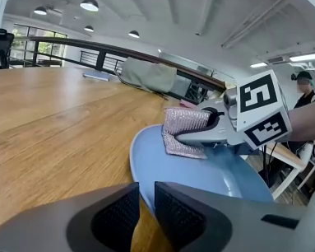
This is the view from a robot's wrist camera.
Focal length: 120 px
> distance from camera to the plate at 217,178?
A) 7.7in B) 3.6in
A
> Which one is closer up, point 71,186 or point 179,61?
A) point 179,61 B) point 71,186
B
> How far is point 94,180 from where the picture was taken?
A) 5.1in B) 12.1in C) 7.8in
A
> Is point 243,189 less than 20in out from the lens?
A) Yes B) No
A
> What distance is point 209,59 from the camera at?
A) 187.0in B) 370.3in
A
